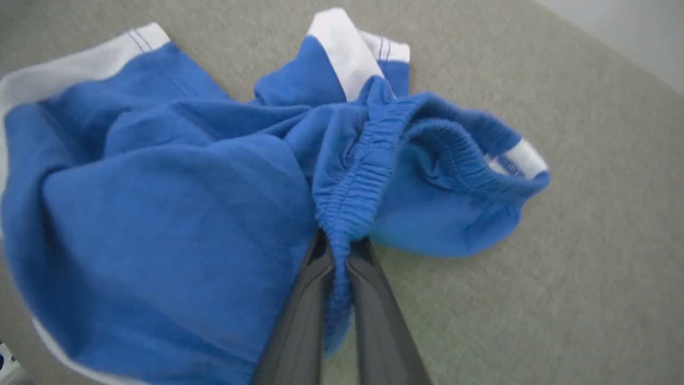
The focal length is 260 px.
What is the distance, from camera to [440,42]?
206 millimetres

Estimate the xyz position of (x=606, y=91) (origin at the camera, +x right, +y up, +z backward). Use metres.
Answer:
(0.230, 0.086, -0.217)

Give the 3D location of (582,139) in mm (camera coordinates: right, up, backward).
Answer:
(180, 38, -190)

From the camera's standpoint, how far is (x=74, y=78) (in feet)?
0.479

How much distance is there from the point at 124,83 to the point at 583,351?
307 millimetres

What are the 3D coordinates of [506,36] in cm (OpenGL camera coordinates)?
(14.4, 13.4, -22.2)

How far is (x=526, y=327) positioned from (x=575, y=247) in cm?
6.2

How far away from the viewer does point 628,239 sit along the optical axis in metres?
0.168

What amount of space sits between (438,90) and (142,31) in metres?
0.203

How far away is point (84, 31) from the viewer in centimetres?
17.6

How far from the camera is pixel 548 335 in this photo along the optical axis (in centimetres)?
14.4

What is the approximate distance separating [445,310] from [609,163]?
170mm

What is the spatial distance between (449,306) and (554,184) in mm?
110

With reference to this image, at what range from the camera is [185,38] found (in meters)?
0.179

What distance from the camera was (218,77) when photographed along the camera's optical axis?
0.561 feet

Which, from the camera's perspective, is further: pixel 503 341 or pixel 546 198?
pixel 546 198

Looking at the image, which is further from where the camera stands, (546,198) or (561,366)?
(546,198)

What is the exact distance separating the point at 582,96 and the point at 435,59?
0.129 m

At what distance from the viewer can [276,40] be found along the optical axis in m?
0.186

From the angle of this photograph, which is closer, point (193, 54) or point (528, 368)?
point (528, 368)

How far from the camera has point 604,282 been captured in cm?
15.6
